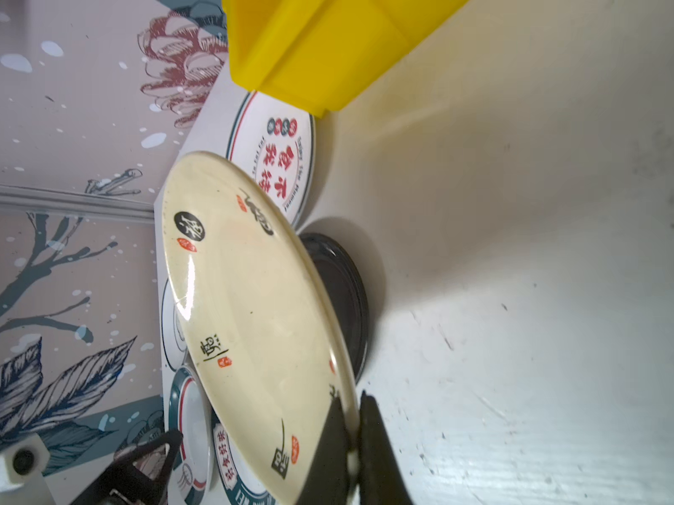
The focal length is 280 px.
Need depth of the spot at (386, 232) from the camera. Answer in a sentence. In this image, the depth of the spot at (386, 232) is roughly 23.0 centimeters.
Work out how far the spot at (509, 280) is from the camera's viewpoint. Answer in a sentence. The z-distance from the camera to the spot at (509, 280) is 16.3 centimeters.
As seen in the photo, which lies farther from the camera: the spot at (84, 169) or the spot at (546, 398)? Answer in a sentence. For the spot at (84, 169) versus the spot at (546, 398), the deeper object is the spot at (84, 169).
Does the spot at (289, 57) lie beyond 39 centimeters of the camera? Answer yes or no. no
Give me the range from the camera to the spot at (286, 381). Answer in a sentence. The z-distance from the camera to the spot at (286, 381) is 14.1 centimeters.
